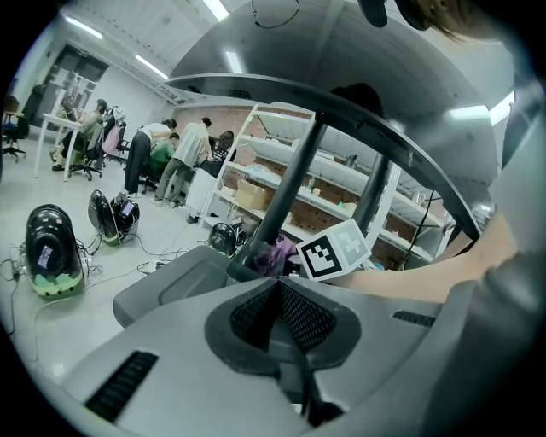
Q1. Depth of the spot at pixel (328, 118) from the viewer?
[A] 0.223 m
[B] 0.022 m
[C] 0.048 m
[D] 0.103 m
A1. A

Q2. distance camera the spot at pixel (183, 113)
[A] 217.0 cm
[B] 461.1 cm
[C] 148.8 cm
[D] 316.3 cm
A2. D

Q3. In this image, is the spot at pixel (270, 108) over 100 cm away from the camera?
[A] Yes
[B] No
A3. A

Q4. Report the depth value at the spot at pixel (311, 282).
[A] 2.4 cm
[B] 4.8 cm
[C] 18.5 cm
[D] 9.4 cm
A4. D

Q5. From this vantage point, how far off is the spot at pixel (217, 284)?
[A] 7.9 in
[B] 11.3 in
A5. A

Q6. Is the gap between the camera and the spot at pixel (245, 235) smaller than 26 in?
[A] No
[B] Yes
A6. A

